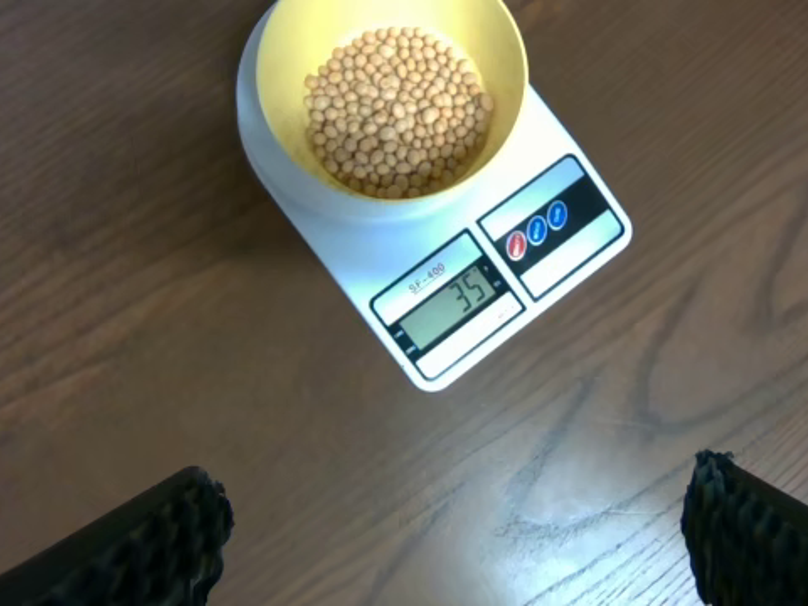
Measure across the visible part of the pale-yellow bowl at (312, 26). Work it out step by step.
Actual span ≈ 11.6 cm
Edge pixels: (260, 101), (522, 101)
Span in the image = 522 - 260 = 262 px
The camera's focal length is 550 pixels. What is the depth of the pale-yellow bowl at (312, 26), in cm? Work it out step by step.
Distance from the camera = focal length × actual span / span in the image = 550 × 11.6 / 262 = 24.4 cm
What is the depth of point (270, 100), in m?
0.239
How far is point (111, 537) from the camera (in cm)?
6.9
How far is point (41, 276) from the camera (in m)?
0.303
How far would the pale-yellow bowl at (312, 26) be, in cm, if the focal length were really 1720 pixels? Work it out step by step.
Distance from the camera = focal length × actual span / span in the image = 1720 × 11.6 / 262 = 76.2 cm
